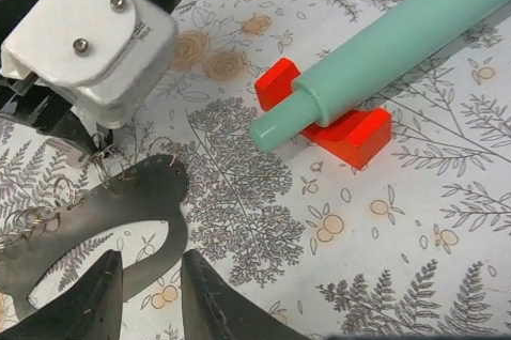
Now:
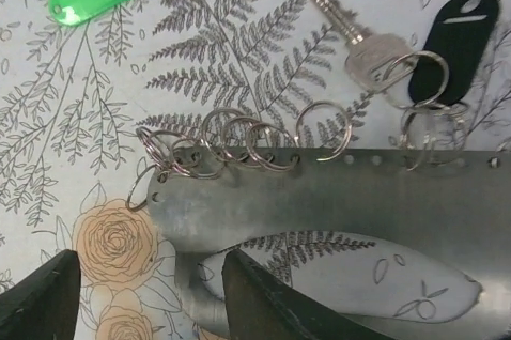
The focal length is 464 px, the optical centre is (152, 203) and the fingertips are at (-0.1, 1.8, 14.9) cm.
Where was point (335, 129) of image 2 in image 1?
[75, 191]
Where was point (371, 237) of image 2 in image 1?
[109, 230]
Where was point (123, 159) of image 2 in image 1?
out of view
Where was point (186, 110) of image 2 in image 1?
[1, 224]
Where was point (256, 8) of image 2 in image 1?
[23, 161]
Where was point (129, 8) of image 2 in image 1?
out of view
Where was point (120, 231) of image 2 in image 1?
out of view
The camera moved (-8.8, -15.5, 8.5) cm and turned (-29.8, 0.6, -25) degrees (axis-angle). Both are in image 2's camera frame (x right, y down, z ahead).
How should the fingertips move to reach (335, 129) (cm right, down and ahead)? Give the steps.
Match in image 1: (75, 191)
Lens distortion: small
Corrected for the turn = (75, 191) rotated by (29.8, -0.6, 25) degrees = (129, -113)
Disparity in y = -113 - 129 = -242 px
Pixels from centre = -113 - 203 = -316 px
Depth = (focal length * move down - pixels from centre * move ahead) / disparity = (464 * (-15.5) - (-316) * 8.5) / (-242) = (-7192 - (-2686)) / (-242) = -4506 / (-242) = 18.6 cm
Right of the camera = (x - centre x) * depth / focal length = (335 - 152) * 18.6 / 464 = 7.3 cm
Down from the camera = (y - centre y) * depth / focal length = (129 - 203) * 18.6 / 464 = -3.0 cm
Offset = (right, down, depth) - fingertips = (7.3, -3.0, 18.6) - (-0.1, 1.8, 14.9) = (7.4, -4.8, 3.7) cm
If I closed now, would that point be between the fingertips? no
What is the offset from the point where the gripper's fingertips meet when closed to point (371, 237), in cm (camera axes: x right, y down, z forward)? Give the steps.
Match in image 1: (109, 230)
Lens distortion: small
Corrected for the turn = (109, 230) rotated by (29.8, -0.6, 25) degrees = (148, -46)
Disparity in y = -46 - 237 = -283 px
Pixels from centre = -46 - 203 = -249 px
Depth = (focal length * move down - pixels from centre * move ahead) / disparity = (464 * (-15.5) - (-249) * 8.5) / (-283) = (-7192 - (-2116.5)) / (-283) = -5075.5 / (-283) = 17.9 cm
Right of the camera = (x - centre x) * depth / focal length = (371 - 152) * 17.9 / 464 = 8.4 cm
Down from the camera = (y - centre y) * depth / focal length = (237 - 203) * 17.9 / 464 = 1.3 cm
Offset = (right, down, depth) - fingertips = (8.4, 1.3, 17.9) - (-0.1, 1.8, 14.9) = (8.5, -0.5, 3.0) cm
If I closed now, would that point be between the fingertips? no
